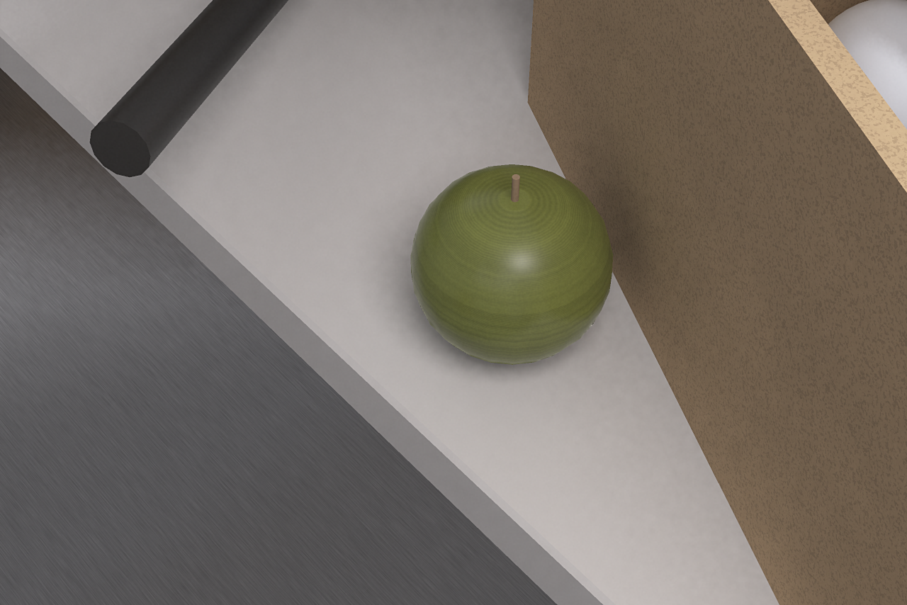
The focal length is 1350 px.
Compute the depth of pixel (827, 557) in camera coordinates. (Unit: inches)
14.6 inches
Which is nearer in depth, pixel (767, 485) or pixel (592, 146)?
pixel (767, 485)
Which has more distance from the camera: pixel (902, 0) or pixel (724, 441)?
pixel (902, 0)
